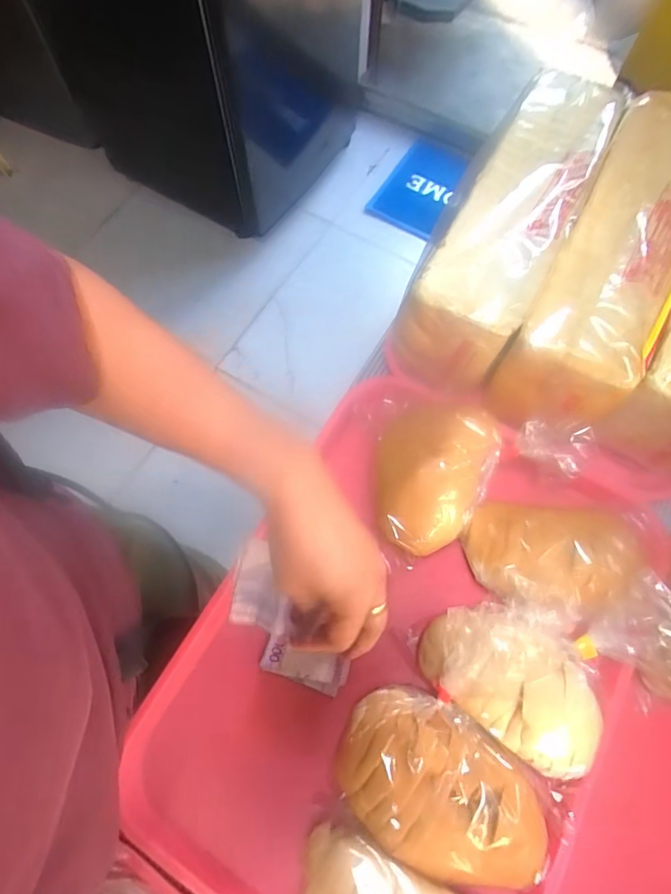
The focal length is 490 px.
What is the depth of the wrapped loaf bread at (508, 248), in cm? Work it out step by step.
Endpoints: (581, 77), (425, 381)
True span ~ 31.7 cm
Span in the image = sqrt((581 - 425)**2 + (381 - 77)**2) = 342 px
Distance = focal length * true span / span in the image = 490 * 31.7 / 342 = 45.4 cm
